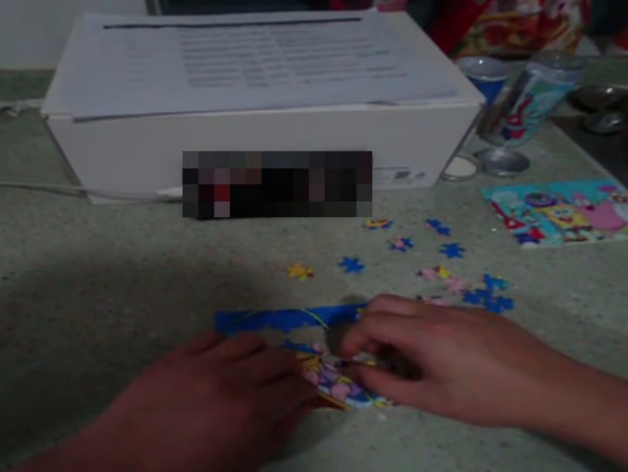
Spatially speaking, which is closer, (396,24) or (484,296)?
(484,296)

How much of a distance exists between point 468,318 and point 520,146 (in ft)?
1.204

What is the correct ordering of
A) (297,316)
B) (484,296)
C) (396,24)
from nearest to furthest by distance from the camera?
(297,316) < (484,296) < (396,24)

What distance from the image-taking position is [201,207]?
391 millimetres

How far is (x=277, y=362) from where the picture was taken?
0.251 meters

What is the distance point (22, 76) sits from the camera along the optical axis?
512 mm

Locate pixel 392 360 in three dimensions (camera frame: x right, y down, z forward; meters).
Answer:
(0.056, 0.119, 0.324)

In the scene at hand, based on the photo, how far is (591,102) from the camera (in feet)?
1.981

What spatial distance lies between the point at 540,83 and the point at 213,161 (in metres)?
0.341

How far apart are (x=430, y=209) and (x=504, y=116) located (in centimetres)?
18.4

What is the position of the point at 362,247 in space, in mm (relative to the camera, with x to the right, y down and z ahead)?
(42, 14, 404)

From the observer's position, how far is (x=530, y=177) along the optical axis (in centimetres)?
50.6

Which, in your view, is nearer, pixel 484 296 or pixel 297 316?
pixel 297 316

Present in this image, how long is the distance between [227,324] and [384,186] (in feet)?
0.796

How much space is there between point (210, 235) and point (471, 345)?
0.247 metres

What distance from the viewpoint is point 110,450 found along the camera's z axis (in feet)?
0.650

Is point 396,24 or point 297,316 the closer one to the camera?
point 297,316

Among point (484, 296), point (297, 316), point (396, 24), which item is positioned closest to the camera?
point (297, 316)

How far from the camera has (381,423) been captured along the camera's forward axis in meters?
0.291

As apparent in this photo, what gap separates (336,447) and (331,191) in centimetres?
26.4

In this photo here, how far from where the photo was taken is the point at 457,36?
1.947 feet

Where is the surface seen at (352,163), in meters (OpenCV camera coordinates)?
(0.034, -0.085, 0.410)

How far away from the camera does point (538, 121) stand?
0.505 metres
